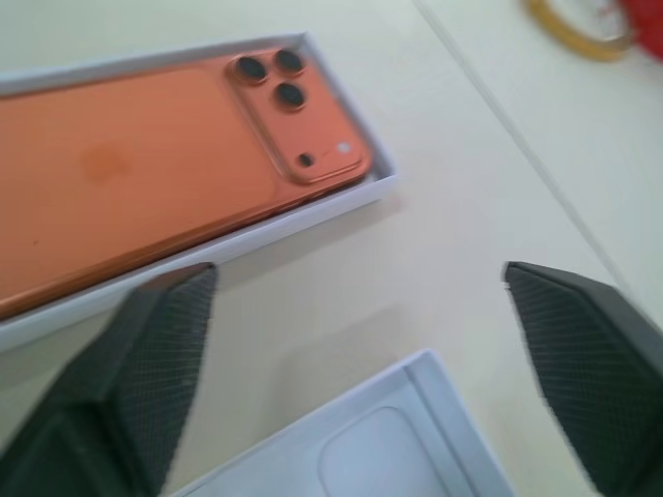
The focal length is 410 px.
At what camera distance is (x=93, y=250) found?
0.133 m

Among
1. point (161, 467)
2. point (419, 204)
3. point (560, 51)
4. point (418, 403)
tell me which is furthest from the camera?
point (560, 51)

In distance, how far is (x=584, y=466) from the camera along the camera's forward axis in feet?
0.233

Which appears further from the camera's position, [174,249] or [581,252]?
[581,252]

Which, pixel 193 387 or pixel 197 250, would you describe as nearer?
pixel 193 387

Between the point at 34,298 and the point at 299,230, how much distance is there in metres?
0.099

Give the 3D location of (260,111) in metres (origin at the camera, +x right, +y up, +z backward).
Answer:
(-0.028, 0.060, -0.177)

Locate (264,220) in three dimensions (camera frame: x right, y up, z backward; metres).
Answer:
(-0.025, 0.011, -0.165)

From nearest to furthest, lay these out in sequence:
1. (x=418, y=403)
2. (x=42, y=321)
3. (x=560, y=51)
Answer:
1. (x=42, y=321)
2. (x=418, y=403)
3. (x=560, y=51)

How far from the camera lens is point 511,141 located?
10.04 inches

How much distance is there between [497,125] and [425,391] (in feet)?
0.584

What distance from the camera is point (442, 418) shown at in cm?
16.3

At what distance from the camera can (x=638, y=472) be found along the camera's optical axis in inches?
2.40

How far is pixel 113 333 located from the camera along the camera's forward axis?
6.4cm

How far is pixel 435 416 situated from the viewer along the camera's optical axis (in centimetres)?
16.3

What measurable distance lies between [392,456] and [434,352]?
4.5 centimetres

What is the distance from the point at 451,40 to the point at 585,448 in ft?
0.916

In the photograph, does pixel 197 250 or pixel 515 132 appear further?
pixel 515 132

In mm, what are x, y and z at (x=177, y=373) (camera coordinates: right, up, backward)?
(-27, -23, -74)

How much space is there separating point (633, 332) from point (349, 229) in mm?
134

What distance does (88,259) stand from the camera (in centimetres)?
13.1

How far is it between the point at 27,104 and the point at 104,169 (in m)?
0.039

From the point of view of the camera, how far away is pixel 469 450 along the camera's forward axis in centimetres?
16.0
